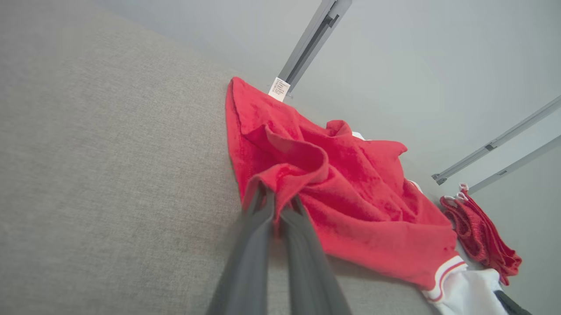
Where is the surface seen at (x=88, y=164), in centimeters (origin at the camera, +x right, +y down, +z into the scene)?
(-13.1, -0.2, 14.1)

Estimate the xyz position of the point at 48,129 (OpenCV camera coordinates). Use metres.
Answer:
(-0.161, -0.026, 0.141)

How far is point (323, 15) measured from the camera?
0.580 meters

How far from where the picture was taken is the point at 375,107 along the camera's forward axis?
0.809 metres

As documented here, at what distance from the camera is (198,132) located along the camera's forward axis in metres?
0.210

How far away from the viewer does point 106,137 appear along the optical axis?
160 mm

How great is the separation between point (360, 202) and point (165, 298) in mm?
173

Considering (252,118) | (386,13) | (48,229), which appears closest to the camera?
(48,229)

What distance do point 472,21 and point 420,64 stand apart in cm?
17.6

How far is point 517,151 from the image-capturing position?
35.95 inches

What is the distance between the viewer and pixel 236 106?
0.855ft

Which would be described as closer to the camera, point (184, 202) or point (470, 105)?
point (184, 202)

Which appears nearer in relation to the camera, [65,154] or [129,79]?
[65,154]

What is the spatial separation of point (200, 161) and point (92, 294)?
0.372 ft

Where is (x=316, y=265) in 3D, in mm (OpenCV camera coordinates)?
(11, 29, 63)

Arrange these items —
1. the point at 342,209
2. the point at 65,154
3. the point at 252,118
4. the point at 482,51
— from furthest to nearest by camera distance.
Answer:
the point at 482,51
the point at 252,118
the point at 342,209
the point at 65,154

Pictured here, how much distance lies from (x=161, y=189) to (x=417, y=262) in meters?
0.272

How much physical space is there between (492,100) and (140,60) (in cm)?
116.8

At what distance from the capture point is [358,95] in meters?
0.766

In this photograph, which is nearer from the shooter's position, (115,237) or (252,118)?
(115,237)

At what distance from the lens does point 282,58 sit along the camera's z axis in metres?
0.647

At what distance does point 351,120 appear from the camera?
2.756ft

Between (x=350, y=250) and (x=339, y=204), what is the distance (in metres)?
0.043
